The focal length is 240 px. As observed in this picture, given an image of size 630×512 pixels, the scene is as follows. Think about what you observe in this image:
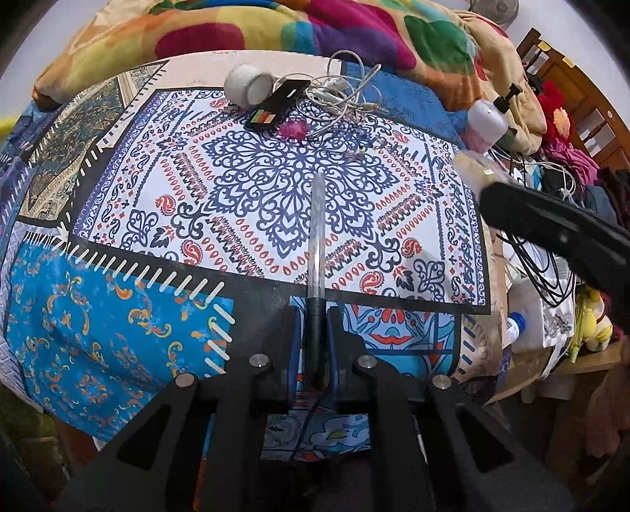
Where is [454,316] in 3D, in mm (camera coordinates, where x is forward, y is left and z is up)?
(146, -98, -44)

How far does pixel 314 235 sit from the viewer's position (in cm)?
14.1

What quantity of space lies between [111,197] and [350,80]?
25.5 cm

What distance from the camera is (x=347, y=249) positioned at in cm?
14.7

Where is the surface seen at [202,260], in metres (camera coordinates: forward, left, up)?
(0.130, 0.066, -0.004)

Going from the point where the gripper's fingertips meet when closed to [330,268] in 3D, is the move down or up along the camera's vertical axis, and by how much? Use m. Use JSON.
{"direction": "up", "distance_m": 0.026}

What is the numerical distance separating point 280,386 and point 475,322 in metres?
0.15

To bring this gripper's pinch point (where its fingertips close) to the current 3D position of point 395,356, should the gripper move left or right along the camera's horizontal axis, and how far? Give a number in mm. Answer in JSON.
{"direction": "right", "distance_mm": 48}

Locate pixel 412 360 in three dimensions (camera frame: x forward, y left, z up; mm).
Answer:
(131, -60, -66)

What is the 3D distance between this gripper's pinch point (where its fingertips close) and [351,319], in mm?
21

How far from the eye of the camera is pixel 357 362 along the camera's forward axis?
3.05 inches

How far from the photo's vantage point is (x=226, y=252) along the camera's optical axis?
0.439ft

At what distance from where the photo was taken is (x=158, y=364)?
107 mm

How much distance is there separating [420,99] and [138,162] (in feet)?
0.99

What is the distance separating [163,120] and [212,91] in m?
0.06

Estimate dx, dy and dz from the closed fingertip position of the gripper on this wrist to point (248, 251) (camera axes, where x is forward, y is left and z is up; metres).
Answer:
(0.005, 0.039, 0.037)

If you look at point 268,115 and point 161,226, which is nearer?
point 161,226

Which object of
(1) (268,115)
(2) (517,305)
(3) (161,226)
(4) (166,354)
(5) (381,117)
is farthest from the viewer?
(2) (517,305)

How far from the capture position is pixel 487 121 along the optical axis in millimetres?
263

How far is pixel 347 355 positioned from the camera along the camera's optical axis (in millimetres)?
83

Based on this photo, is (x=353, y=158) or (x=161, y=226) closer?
(x=161, y=226)

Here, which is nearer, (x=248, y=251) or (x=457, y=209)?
(x=248, y=251)

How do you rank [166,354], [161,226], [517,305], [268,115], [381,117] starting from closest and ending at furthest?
[166,354]
[161,226]
[268,115]
[381,117]
[517,305]

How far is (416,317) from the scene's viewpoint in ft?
0.46

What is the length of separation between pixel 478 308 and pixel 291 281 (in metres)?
0.14

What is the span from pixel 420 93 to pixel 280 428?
0.38 metres

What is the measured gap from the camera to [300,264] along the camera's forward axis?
0.14 meters
